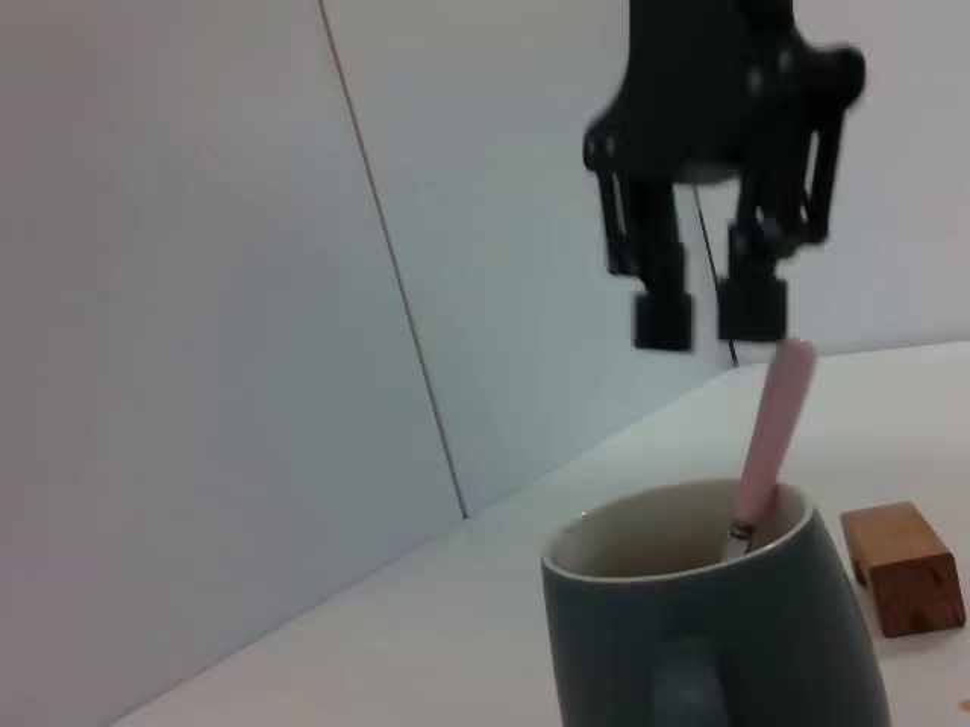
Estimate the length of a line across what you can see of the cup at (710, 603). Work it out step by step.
Physical size: about 8.2 cm
Endpoints: (546, 603), (855, 603)
Size in the image = 855 - 546 = 309 px
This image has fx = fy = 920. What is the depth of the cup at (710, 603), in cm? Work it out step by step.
Depth = focal length * physical size / size in the image = 920 * 8.2 / 309 = 24.4 cm
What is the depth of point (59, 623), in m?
0.463
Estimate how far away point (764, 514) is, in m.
0.276
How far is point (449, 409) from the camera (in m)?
0.655
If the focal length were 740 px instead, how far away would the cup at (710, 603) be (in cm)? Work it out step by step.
Depth = focal length * physical size / size in the image = 740 * 8.2 / 309 = 19.6 cm
